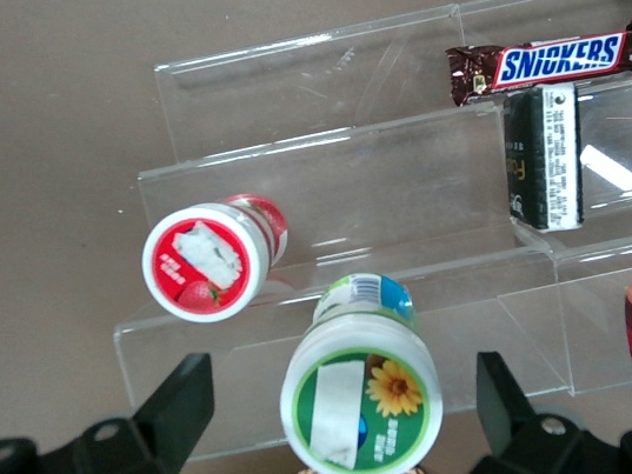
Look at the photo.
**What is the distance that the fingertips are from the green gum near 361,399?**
1.4 cm

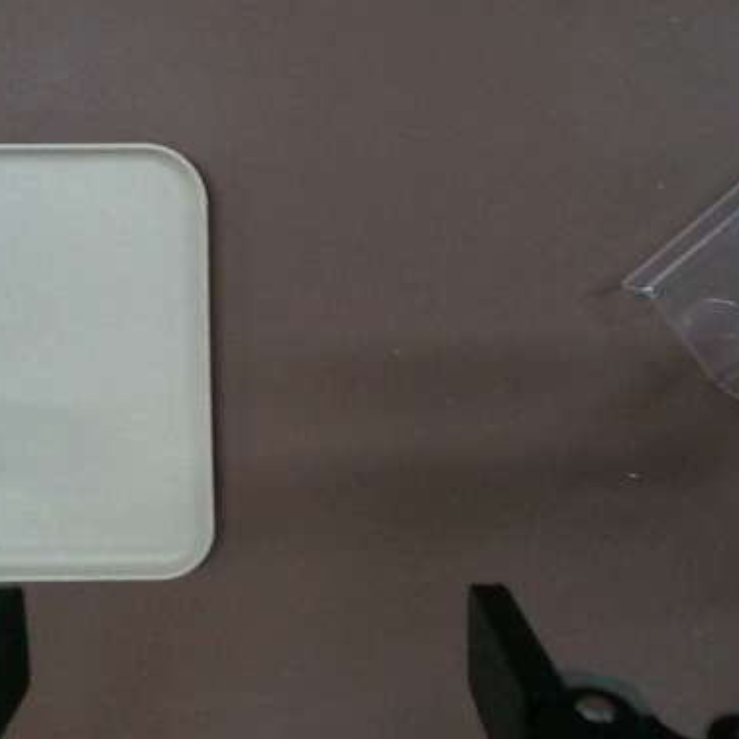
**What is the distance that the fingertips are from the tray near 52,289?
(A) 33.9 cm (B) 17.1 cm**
A

